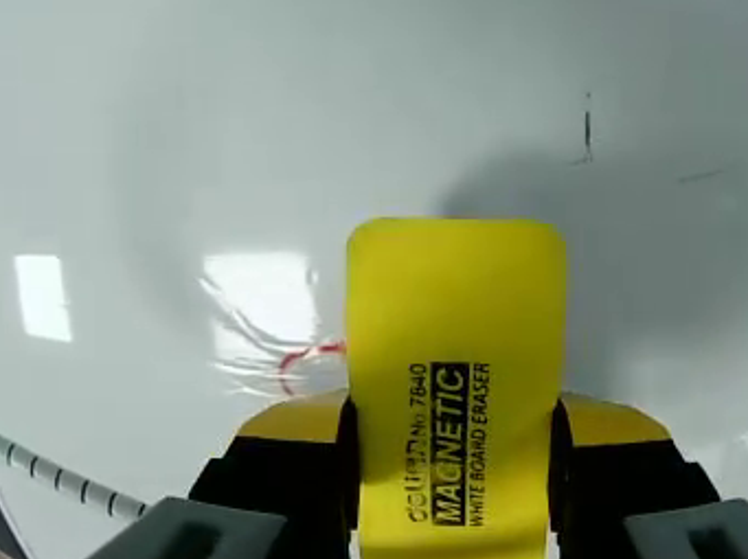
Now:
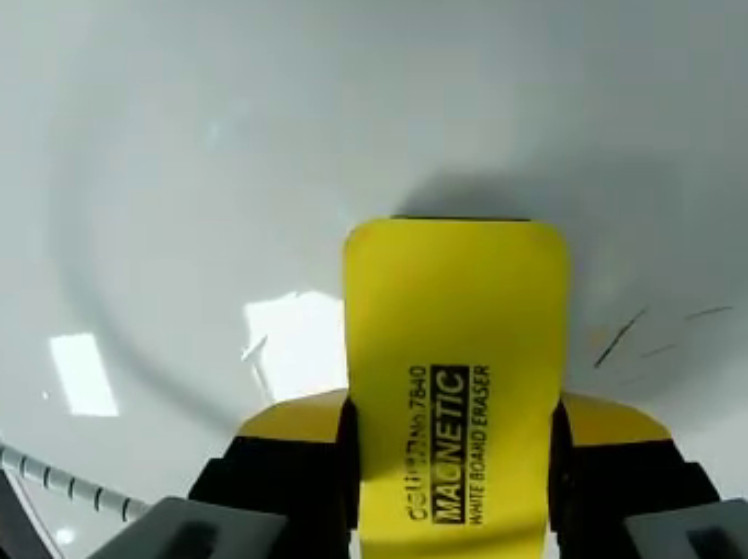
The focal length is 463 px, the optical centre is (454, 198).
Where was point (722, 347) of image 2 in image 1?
hidden
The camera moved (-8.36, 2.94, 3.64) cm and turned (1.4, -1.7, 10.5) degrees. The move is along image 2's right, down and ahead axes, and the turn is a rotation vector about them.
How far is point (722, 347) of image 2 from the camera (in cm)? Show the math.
In image 1: hidden, so can't triangulate
Depth ≈ 11.8 cm
